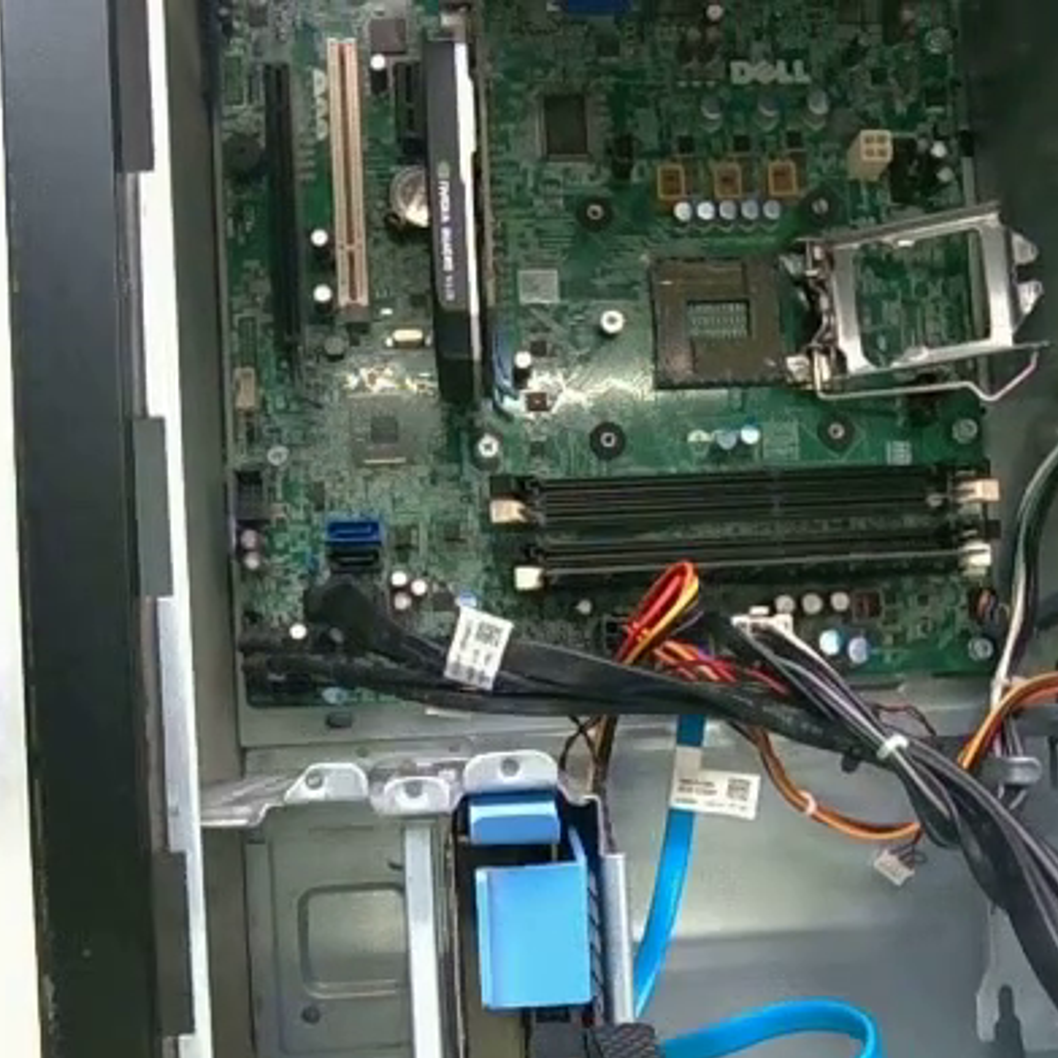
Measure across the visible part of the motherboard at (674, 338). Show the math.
Actual size ≈ 24.2 cm
Edges: (228, 338), (986, 338)
Size in the image = 986 - 228 = 758 px
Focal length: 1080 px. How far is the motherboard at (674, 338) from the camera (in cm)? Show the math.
Distance from the camera = focal length × actual size / size in the image = 1080 × 24.2 / 758 = 34.5 cm
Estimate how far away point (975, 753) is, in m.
0.328
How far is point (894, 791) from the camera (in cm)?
35.4
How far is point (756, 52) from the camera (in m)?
0.351
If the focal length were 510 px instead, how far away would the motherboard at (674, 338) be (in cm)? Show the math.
Distance from the camera = focal length × actual size / size in the image = 510 × 24.2 / 758 = 16.3 cm
